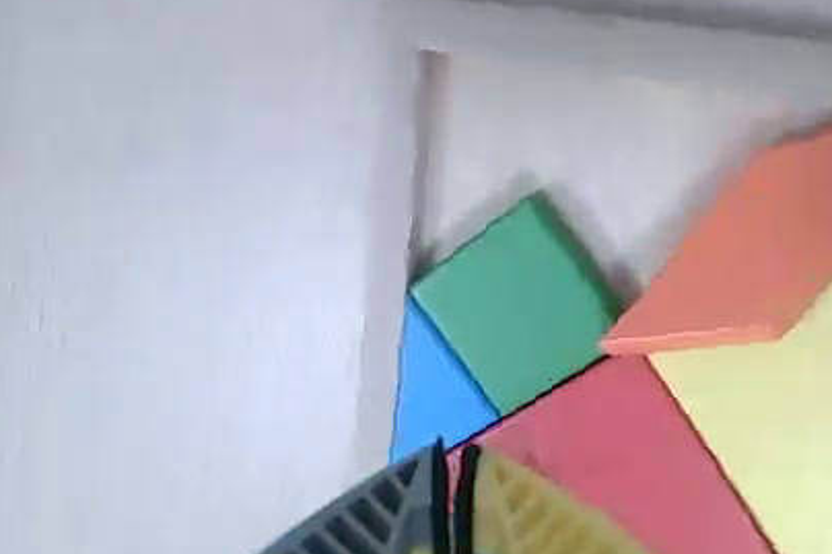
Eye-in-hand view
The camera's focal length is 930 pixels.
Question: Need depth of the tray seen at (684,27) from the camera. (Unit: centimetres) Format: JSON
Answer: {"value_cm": 17.7}

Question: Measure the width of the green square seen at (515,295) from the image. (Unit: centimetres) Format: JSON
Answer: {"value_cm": 3.7}

